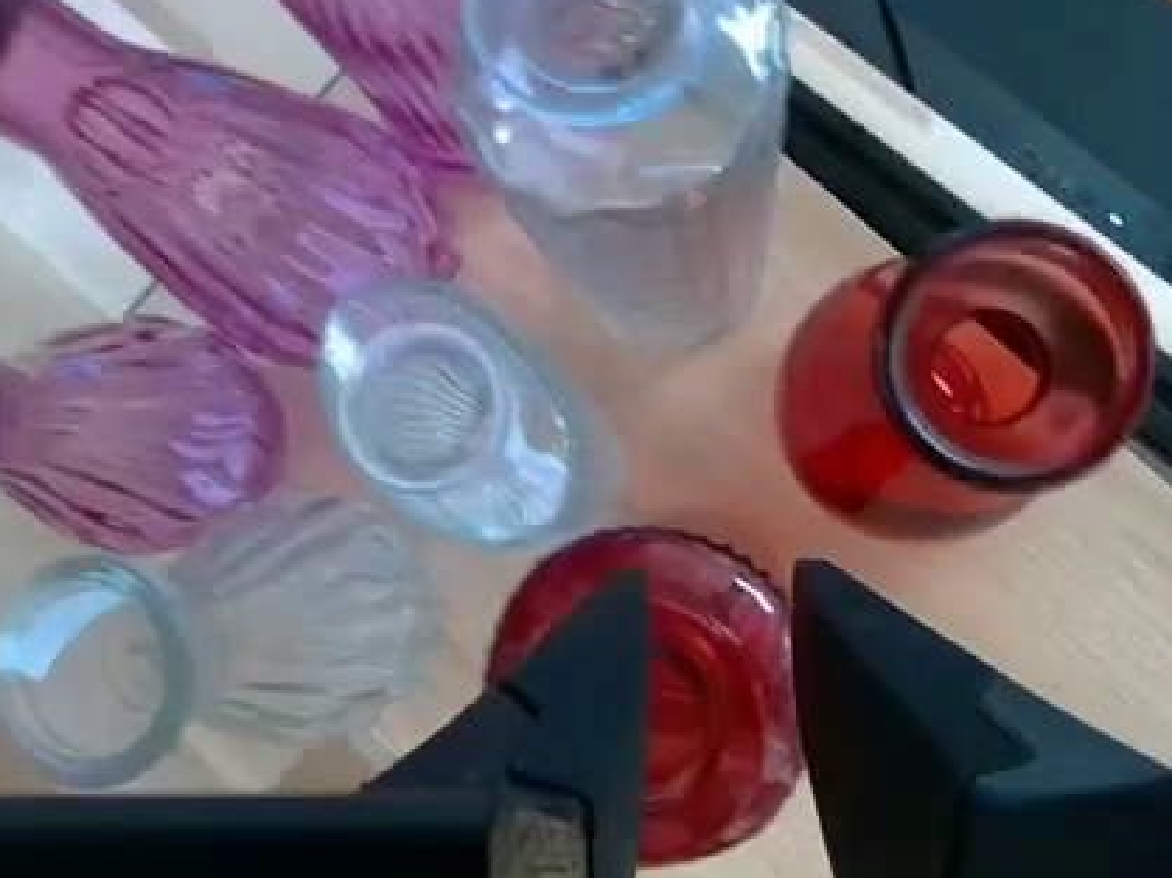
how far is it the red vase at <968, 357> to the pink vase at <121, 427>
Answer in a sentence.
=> The vector from the red vase at <968, 357> to the pink vase at <121, 427> has a length of 0.175 m.
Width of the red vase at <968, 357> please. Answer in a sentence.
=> To fit around the red vase at <968, 357>, the fingers should spread 0.042 m.
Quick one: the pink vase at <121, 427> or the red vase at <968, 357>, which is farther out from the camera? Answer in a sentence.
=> Comparing the red vase at <968, 357> with the pink vase at <121, 427>, the object at greater depth is the pink vase.
